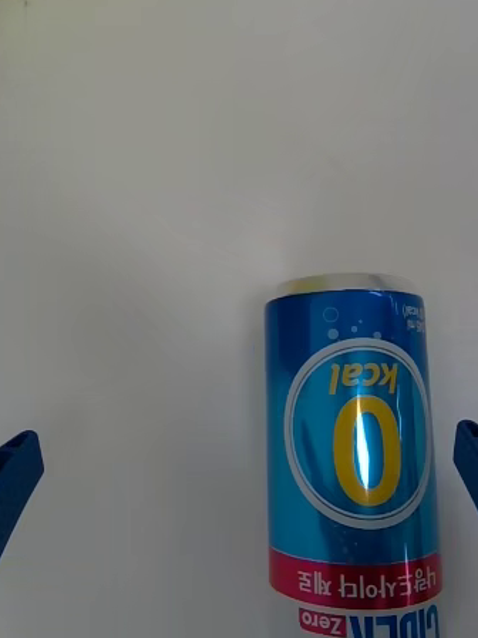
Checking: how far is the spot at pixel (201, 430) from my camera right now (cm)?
Looks like 21.5 centimetres.
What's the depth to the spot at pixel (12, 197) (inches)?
The spot at pixel (12, 197) sits about 9.7 inches away.
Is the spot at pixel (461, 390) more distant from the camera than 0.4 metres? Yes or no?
no
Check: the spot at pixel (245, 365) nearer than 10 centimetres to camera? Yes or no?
no
